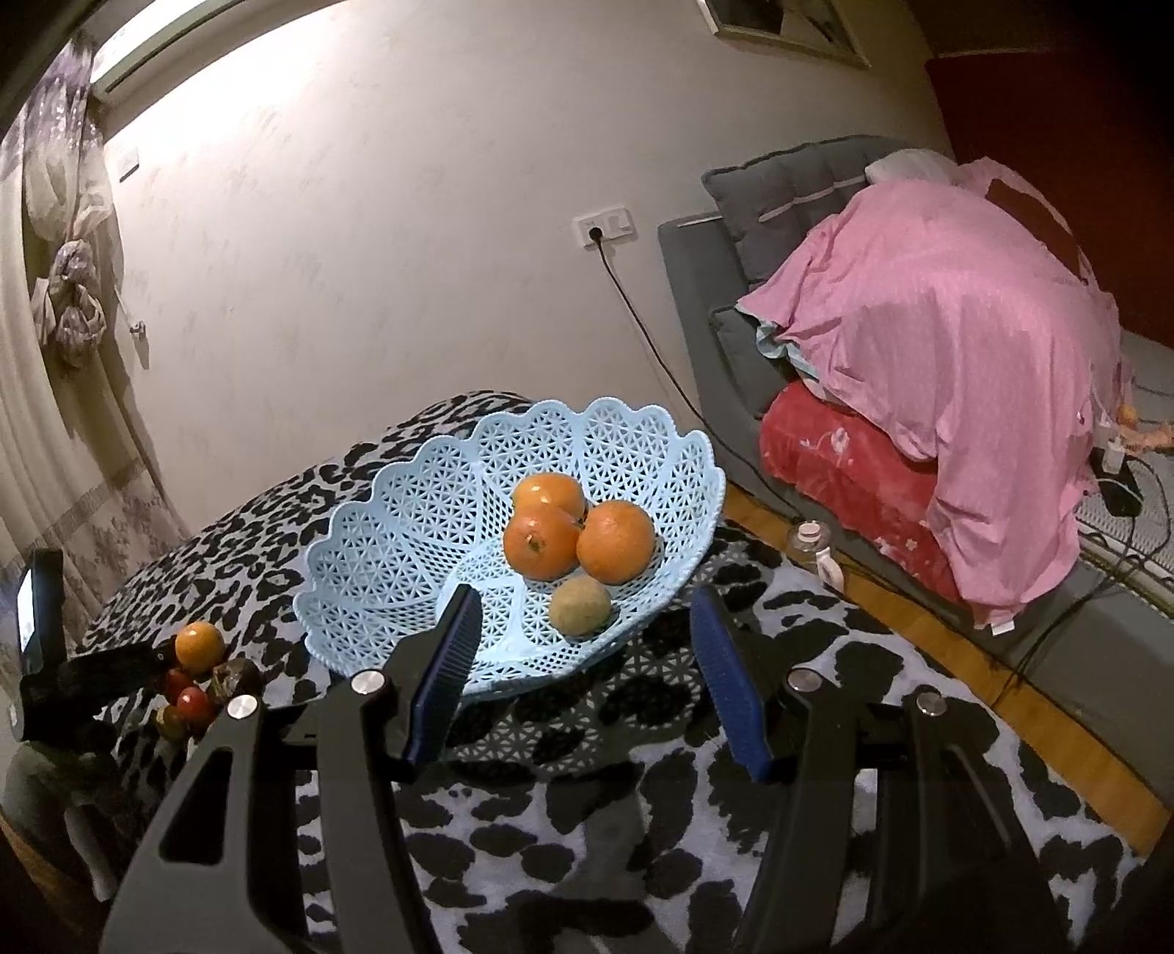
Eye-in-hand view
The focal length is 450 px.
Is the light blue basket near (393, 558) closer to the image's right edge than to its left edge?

no

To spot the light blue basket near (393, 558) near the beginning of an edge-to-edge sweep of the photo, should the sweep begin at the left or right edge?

left

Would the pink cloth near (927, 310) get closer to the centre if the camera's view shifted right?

yes

